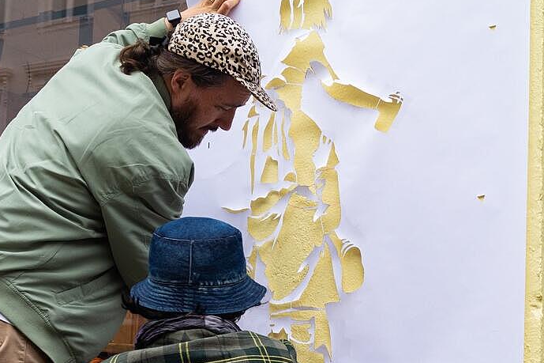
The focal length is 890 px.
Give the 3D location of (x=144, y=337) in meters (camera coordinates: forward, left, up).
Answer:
(1.78, 0.26, -0.31)

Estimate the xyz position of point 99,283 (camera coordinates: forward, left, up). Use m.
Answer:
(2.26, 0.44, -0.26)

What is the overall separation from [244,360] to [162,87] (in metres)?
0.84

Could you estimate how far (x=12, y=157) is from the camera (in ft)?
7.29

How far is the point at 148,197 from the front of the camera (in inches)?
84.2

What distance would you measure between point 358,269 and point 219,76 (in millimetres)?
655

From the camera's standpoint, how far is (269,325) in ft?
8.56

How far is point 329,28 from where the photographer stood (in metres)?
2.61

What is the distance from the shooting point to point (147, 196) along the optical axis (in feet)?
7.01

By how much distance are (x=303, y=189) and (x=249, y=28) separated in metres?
0.55

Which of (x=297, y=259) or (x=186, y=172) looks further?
(x=297, y=259)

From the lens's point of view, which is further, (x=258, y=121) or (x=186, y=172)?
(x=258, y=121)

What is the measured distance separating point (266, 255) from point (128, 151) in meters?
0.69

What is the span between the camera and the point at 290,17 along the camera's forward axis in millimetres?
2689

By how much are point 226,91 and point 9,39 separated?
5.51 ft

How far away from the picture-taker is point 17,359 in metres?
2.13

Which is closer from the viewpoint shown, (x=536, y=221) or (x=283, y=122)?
(x=536, y=221)

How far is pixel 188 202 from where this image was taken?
2.83 m

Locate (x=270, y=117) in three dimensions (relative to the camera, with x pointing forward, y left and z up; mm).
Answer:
(2708, 5, 194)

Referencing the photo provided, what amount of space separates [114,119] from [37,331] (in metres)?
0.54

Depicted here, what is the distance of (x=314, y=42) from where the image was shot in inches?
103
